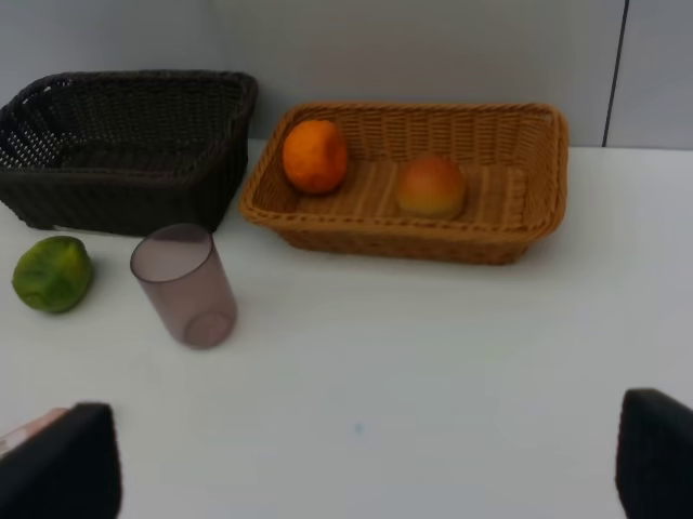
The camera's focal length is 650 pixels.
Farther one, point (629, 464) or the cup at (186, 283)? The cup at (186, 283).
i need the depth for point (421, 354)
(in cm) Around 54.1 cm.
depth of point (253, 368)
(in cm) Around 55.6 cm.
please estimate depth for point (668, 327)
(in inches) Around 20.7 in.
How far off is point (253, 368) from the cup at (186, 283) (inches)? Around 3.8 in.
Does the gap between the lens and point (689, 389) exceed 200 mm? Yes.
